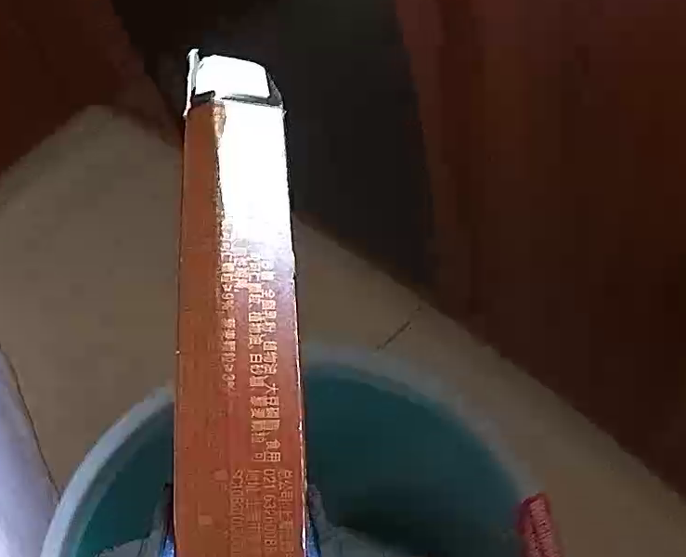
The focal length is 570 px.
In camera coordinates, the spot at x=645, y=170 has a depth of 33 cm.
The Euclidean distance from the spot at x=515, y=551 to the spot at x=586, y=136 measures 27 cm.
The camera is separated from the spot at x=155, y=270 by 94 cm.
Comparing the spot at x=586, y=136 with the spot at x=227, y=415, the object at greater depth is the spot at x=586, y=136.
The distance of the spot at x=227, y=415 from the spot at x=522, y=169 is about 38 cm.
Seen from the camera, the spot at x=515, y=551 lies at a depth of 21 cm.
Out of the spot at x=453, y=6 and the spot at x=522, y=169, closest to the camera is the spot at x=453, y=6.
